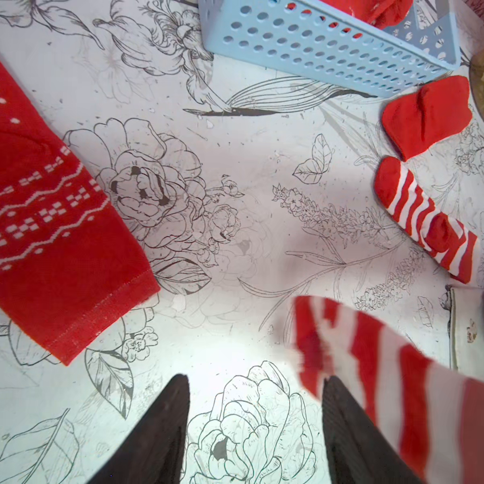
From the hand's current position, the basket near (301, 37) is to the right.
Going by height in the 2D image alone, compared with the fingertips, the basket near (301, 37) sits higher.
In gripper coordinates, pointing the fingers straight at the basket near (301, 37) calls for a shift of 1.5 in to the right and 4.9 in up.
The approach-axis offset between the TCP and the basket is 8.2 in.
